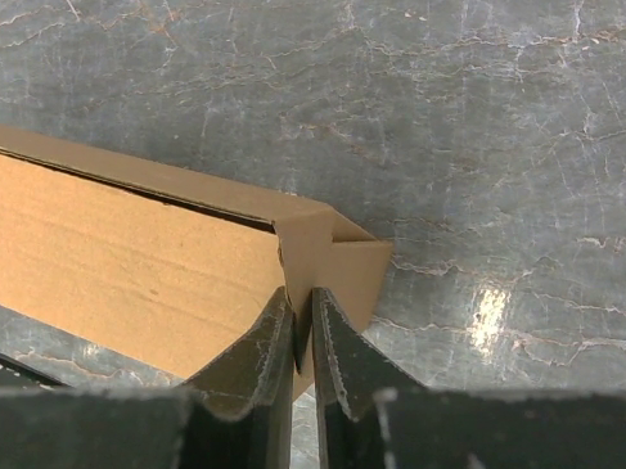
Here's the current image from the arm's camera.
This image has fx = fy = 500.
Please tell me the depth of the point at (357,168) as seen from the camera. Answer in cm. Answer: Its depth is about 34.8 centimeters.
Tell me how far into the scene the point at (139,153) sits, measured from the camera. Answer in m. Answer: I'd estimate 0.393 meters.
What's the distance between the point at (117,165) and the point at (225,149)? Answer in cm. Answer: About 16.6 centimeters, straight-line.
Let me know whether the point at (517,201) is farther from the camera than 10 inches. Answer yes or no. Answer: Yes.
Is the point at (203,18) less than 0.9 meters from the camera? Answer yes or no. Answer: Yes.
